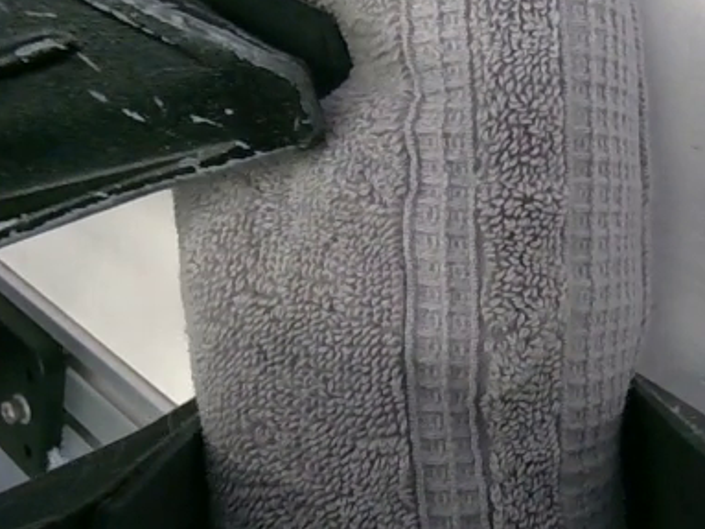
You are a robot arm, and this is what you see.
distance camera point (575,458)
Point (575,458) appears at a camera distance of 10.7 cm.

Tell me how far into the scene point (455,45) sits, measured from the camera.
The z-distance from the camera to point (455,45) is 10.1 cm.

Distance of point (168,528) from the lens?
Point (168,528) lies at roughly 9.0 cm from the camera.

